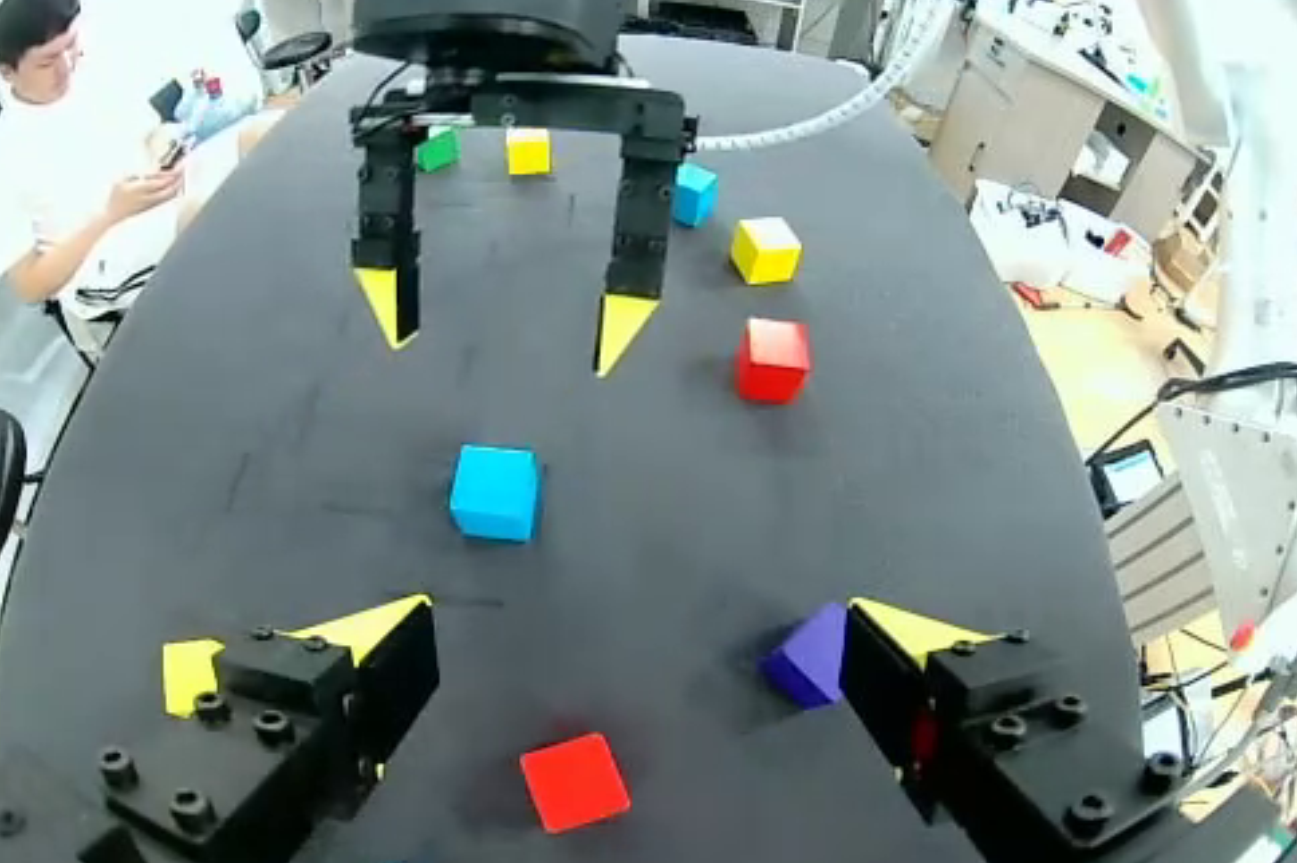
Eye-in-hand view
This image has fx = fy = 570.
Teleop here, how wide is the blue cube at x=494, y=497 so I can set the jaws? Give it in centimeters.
Something like 3.4 cm.
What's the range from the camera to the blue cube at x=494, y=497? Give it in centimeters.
I'd say 21.7 cm.
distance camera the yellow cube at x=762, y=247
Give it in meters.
Around 0.319 m.
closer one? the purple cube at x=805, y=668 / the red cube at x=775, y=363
It looks like the purple cube is nearer.
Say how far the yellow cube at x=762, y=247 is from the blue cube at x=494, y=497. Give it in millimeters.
About 210 mm apart.
